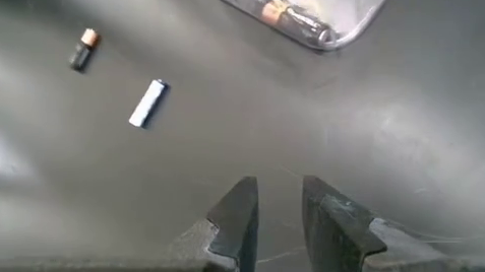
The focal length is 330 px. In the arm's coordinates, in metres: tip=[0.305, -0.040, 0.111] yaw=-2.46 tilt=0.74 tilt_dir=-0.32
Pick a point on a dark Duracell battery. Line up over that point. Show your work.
Dark Duracell battery: pixel (86, 45)
Where the gripper would land: (339, 203)
Offset right in the image: about -0.239 m
Offset up in the image: about 0.159 m
Image right, in the arm's axes = (cos(yaw), sin(yaw)) = (cos(-2.46), sin(-2.46)) = (-0.777, -0.630)
Image up, in the arm's axes = (-sin(yaw), cos(yaw)) = (0.630, -0.777)
Move = offset right * image right + offset up * image up = -0.239 * (-0.777, -0.630) + 0.159 * (0.630, -0.777) = (0.286, 0.027) m
New position = tip + move = (0.305, -0.040) + (0.286, 0.027) = (0.591, -0.013) m
Distance to move = sqrt(0.286^2 + 0.027^2) = 0.287 m
Lined up already (within 0.02 m)? 0.287 >= 0.02, so no
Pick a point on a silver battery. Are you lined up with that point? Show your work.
Silver battery: pixel (157, 87)
Where the gripper would land: (339, 203)
Offset right in the image: about -0.148 m
Offset up in the image: about 0.100 m
Image right, in the arm's axes = (cos(yaw), sin(yaw)) = (cos(-2.46), sin(-2.46)) = (-0.777, -0.630)
Image up, in the arm's axes = (-sin(yaw), cos(yaw)) = (0.630, -0.777)
Move = offset right * image right + offset up * image up = -0.148 * (-0.777, -0.630) + 0.100 * (0.630, -0.777) = (0.178, 0.016) m
New position = tip + move = (0.305, -0.040) + (0.178, 0.016) = (0.483, -0.024) m
Distance to move = sqrt(0.178^2 + 0.016^2) = 0.179 m
Lined up (within 0.02 m)? 0.179 >= 0.02, so no
